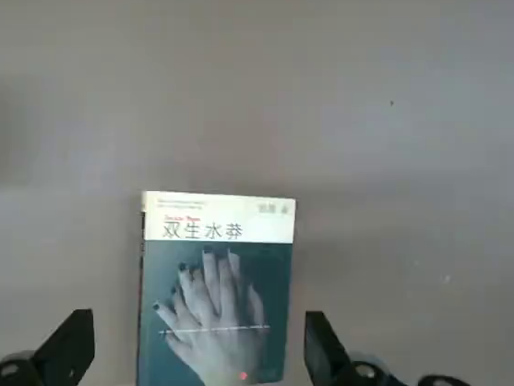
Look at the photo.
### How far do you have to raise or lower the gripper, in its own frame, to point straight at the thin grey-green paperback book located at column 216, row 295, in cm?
down: 8.0

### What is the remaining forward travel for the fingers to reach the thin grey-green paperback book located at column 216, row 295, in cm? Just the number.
22.1

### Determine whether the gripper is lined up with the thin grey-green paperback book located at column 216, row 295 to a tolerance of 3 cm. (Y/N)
N

